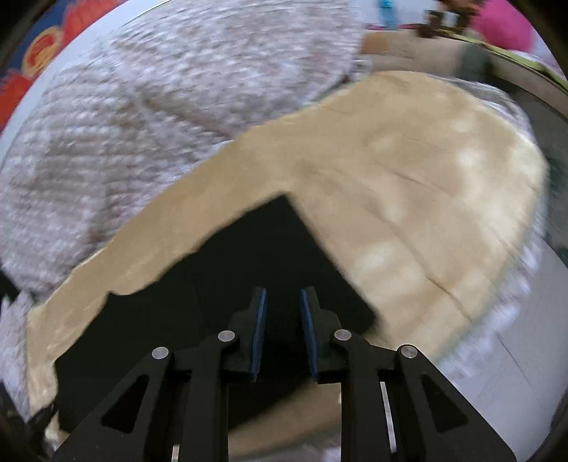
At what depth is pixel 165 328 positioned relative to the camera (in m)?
0.194

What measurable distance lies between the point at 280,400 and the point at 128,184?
1.749 feet

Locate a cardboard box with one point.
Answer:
(398, 46)

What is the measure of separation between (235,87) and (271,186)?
30.8 centimetres

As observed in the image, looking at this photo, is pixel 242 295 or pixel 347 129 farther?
pixel 347 129

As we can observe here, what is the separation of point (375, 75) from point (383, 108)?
0.611ft

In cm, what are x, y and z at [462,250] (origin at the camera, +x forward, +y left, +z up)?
(13.9, -15.3, -1.0)

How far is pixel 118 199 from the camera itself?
0.420m

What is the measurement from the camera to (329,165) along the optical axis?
265 mm

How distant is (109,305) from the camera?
0.815ft

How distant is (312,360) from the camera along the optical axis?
2.75 inches

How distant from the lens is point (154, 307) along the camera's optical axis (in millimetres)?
217

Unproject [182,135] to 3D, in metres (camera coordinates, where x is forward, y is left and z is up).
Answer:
(0.417, 0.226, 0.231)

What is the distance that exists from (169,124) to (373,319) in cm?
50.3

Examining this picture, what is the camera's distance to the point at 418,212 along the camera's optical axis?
0.586 ft

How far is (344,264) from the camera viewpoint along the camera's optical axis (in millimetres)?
183

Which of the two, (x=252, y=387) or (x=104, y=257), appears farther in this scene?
(x=104, y=257)

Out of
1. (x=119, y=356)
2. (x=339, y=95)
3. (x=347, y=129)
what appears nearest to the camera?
(x=119, y=356)
